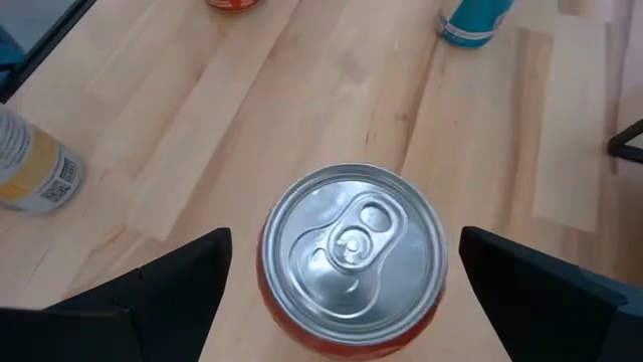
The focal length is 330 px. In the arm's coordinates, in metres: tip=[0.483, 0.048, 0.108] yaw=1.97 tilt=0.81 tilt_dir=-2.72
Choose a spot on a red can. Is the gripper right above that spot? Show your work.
Red can: at (351, 263)
Spot straight below the gripper: (351, 238)
Error right in the image: about -0.002 m
Error up in the image: about -0.011 m
Image right, in the arm's axes = (cos(yaw), sin(yaw)) = (cos(1.97), sin(1.97)) = (-0.389, 0.921)
Image up, in the arm's axes = (-sin(yaw), cos(yaw)) = (-0.921, -0.389)
Move = error right * image right + error up * image up = -0.002 * (-0.389, 0.921) + (-0.011) * (-0.921, -0.389) = (0.011, 0.002) m
Target = tip + move = (0.483, 0.048) + (0.011, 0.002) = (0.494, 0.050) m
Distance to move = sqrt(0.011^2 + 0.002^2) = 0.011 m
Lined up (within 0.02 m)? 0.011 < 0.02, so yes
